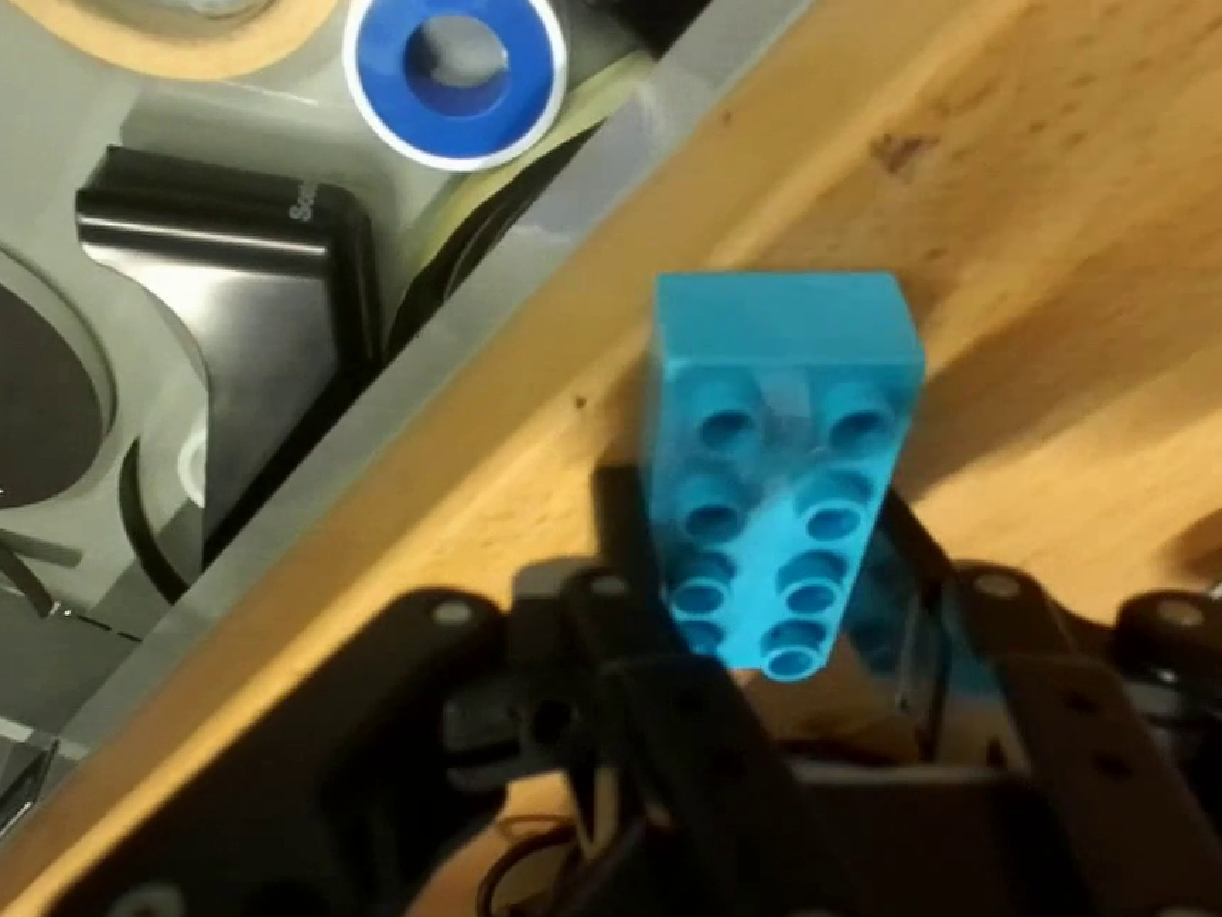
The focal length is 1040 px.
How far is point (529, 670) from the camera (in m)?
0.119
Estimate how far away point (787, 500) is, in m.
0.147
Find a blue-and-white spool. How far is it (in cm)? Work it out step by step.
Position in the image: (458, 126)
Edges: (345, 74), (566, 74)
Span in pixels = 566 - 345 = 221 px
Actual span ≈ 6.2 cm
Depth = focal length * actual span / span in pixels = 1040 * 6.2 / 221 = 29.2 cm
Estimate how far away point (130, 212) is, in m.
0.296
